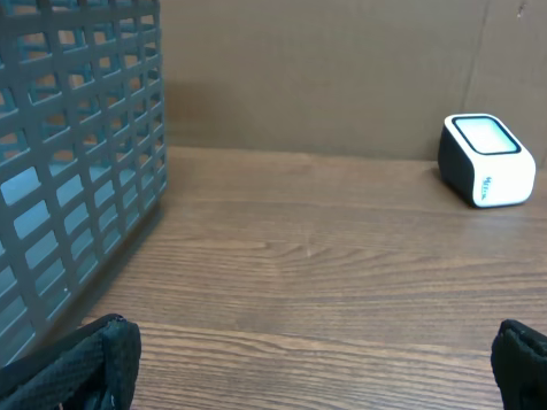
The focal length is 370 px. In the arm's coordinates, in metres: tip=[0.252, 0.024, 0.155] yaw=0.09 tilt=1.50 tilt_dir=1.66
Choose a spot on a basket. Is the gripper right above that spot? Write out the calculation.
Basket: pixel (54, 145)
Spot straight below the gripper: below the image
Error right in the image ≈ -0.161 m
Error up in the image ≈ 0.153 m
Image right, in the arm's axes = (cos(yaw), sin(yaw)) = (cos(0.09), sin(0.09)) = (0.996, 0.090)
Image up, in the arm's axes = (-sin(yaw), cos(yaw)) = (-0.090, 0.996)
Move = error right × image right + error up × image up = -0.161 × (0.996, 0.090) + 0.153 × (-0.090, 0.996) = (-0.174, 0.138) m
Goal = tip + move = (0.252, 0.024) + (-0.174, 0.138) = (0.078, 0.162) m
Length of the move = √((-0.174)² + 0.138²) = 0.222 m
Lined up (within 0.02 m)? 0.222 ≥ 0.02, so no
